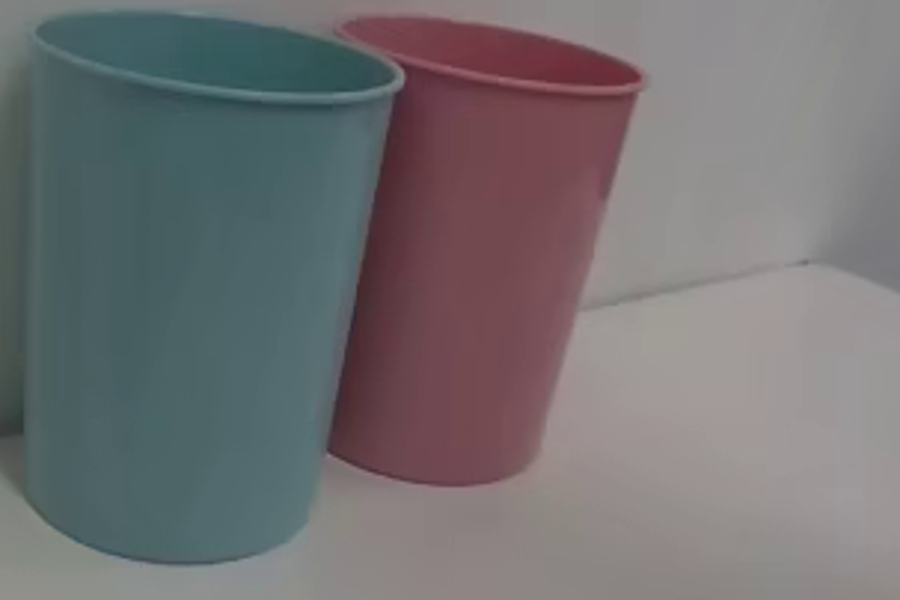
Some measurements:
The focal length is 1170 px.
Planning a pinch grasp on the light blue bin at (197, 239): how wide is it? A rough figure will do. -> I'd say 142 millimetres.
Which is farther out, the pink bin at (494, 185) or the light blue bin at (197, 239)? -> Looks like the pink bin.
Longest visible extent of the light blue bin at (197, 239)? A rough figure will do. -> Estimated 266 millimetres.
